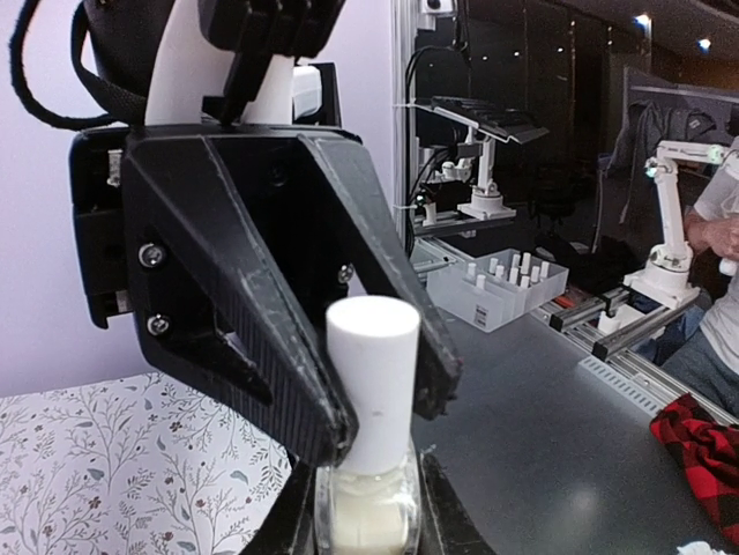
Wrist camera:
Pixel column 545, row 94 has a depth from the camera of 358.1 cm.
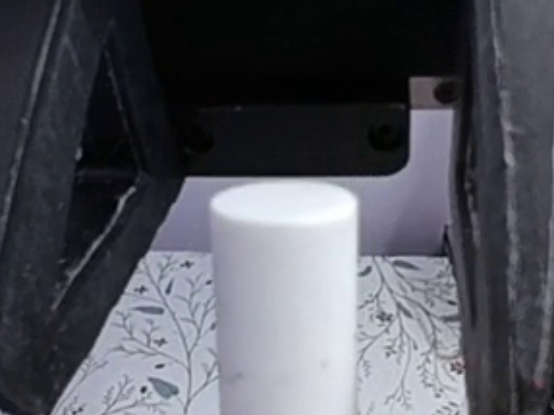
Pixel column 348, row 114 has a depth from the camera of 12.7 cm.
